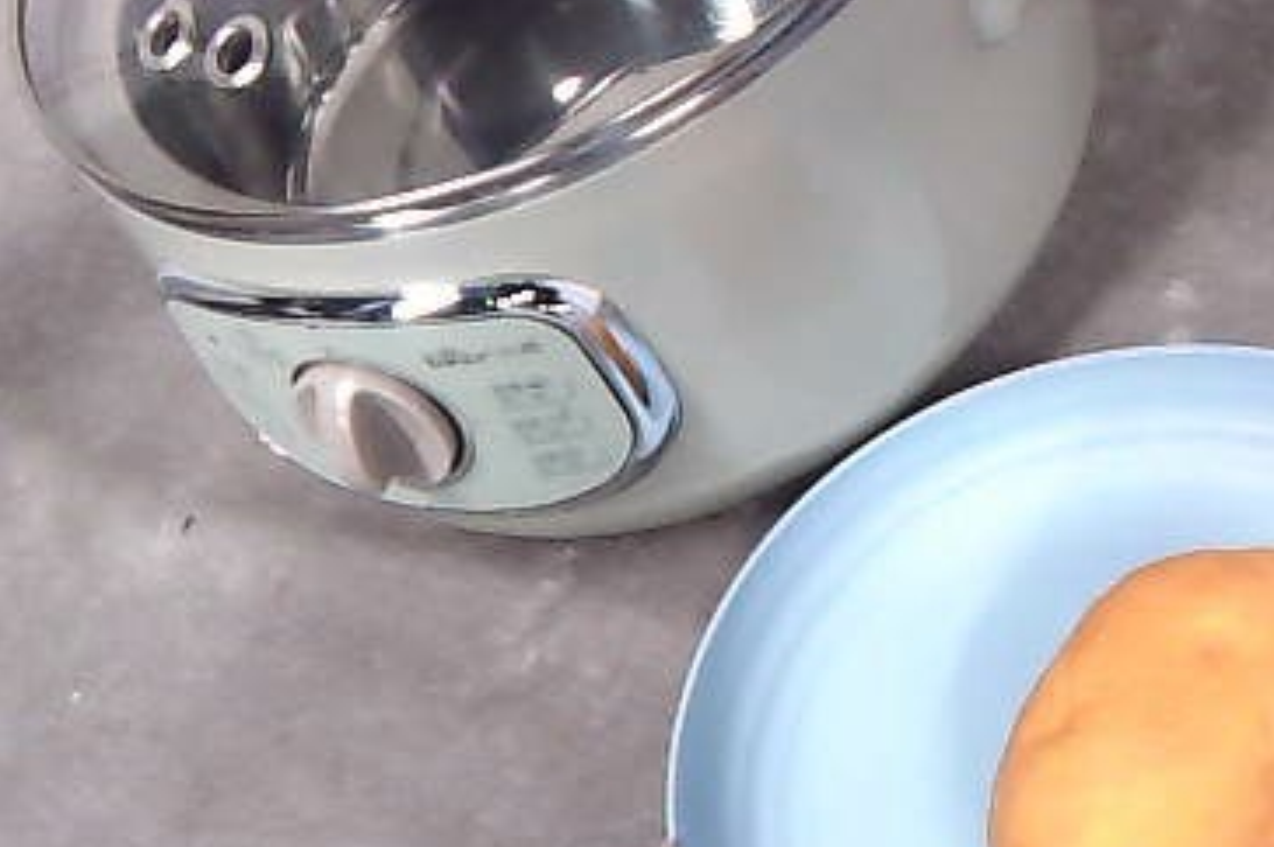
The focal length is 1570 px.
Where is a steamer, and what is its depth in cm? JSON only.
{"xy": [572, 159], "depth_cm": 30.2}
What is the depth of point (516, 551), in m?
0.429
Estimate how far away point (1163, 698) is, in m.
0.288
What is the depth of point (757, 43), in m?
0.298
